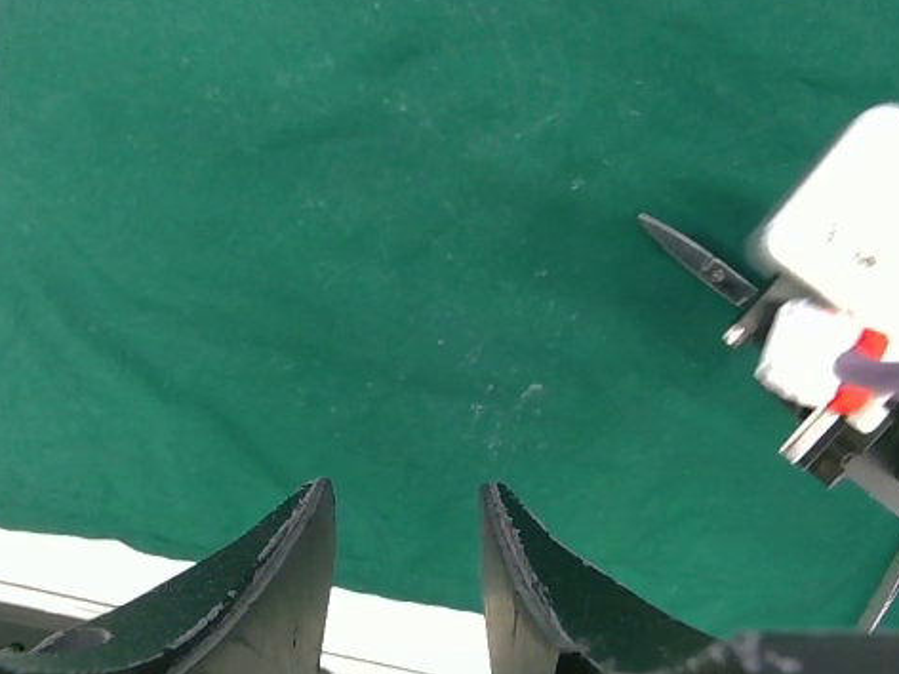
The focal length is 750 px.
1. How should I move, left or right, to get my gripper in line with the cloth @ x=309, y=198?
left
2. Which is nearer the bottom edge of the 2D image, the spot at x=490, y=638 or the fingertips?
the spot at x=490, y=638
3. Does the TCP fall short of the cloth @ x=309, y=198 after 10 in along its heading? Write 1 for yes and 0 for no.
0
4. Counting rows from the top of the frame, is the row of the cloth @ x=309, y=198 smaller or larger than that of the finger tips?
smaller
